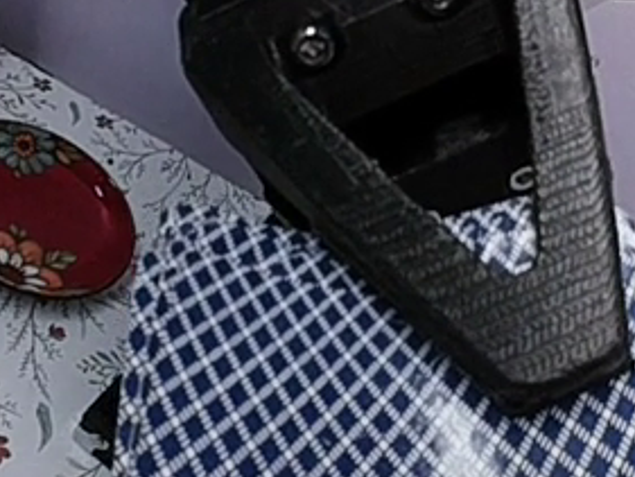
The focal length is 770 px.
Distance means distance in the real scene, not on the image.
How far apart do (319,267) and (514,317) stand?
0.026m

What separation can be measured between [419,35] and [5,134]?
486 mm

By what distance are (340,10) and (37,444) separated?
36.8cm

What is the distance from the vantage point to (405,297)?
90 millimetres

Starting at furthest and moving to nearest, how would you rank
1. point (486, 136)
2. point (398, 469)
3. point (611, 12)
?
point (611, 12)
point (486, 136)
point (398, 469)

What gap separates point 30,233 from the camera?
498 mm

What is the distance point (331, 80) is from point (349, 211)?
0.098 ft

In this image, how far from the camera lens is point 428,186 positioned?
0.128 m

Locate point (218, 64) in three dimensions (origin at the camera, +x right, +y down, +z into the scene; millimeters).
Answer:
(-15, -26, 115)

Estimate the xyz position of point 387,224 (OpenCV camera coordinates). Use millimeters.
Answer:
(9, -2, 93)

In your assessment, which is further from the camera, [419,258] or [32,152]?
[32,152]

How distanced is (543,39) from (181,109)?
2.125ft

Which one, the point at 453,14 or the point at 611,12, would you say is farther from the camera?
the point at 611,12

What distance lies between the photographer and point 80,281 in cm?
49.3

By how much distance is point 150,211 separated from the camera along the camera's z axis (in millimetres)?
602

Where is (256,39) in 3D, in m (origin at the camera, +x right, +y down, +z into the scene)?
(-0.009, -0.030, 0.115)

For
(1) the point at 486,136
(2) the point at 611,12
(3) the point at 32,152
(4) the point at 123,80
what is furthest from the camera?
(4) the point at 123,80

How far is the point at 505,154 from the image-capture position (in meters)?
0.126

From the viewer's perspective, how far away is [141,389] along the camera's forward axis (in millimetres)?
81

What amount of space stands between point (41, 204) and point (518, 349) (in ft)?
1.618

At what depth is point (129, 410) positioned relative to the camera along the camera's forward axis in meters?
0.079

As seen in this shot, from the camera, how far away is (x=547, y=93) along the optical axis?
9.7cm

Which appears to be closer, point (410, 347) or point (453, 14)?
point (410, 347)
